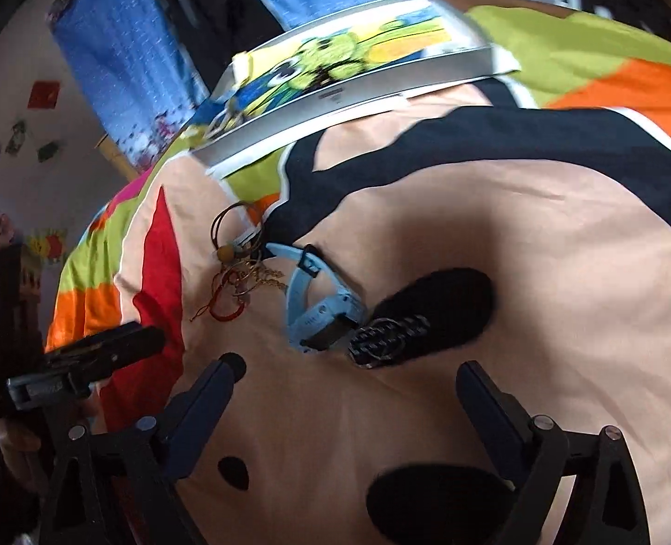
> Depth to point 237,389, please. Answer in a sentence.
The camera is separated from point 237,389 by 176 millimetres.
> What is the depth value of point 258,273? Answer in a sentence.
As far as I can tell, point 258,273 is 257 millimetres from the camera.
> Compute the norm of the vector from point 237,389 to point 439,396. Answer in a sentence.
The actual distance between point 237,389 and point 439,396 is close to 132 millimetres.
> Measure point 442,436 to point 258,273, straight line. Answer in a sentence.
Going straight from point 442,436 to point 258,273 covers 203 millimetres.
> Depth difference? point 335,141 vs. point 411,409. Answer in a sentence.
The depth gap between point 411,409 and the farther point 335,141 is 107 millimetres.
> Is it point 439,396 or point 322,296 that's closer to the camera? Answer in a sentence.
Of point 439,396 and point 322,296, the shallower in depth is point 439,396.
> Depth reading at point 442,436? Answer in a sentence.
Point 442,436 appears at a camera distance of 125 millimetres.
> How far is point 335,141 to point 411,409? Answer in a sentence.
Between point 335,141 and point 411,409, the distance is 230 millimetres.
